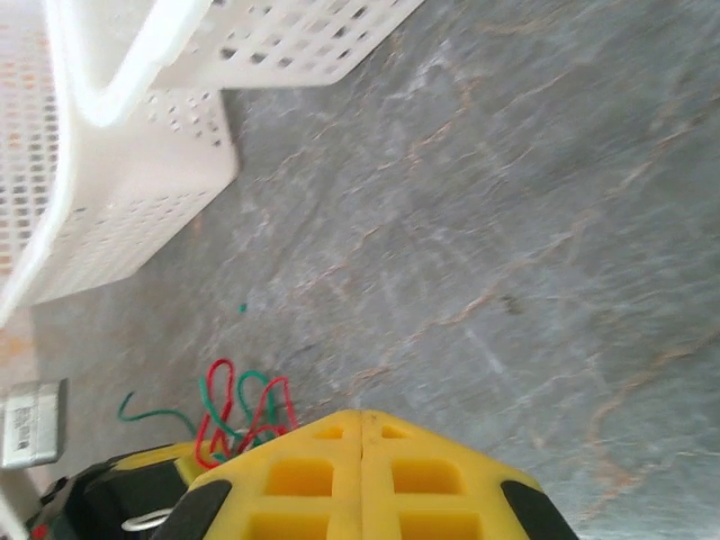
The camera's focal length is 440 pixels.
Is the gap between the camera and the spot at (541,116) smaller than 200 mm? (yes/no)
Yes
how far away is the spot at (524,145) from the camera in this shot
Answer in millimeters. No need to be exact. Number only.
156
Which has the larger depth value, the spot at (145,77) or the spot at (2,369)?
spot at (2,369)
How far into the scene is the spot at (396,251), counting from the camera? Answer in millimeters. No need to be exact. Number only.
195
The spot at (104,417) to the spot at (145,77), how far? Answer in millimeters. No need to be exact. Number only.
453
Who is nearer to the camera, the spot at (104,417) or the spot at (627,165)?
spot at (627,165)
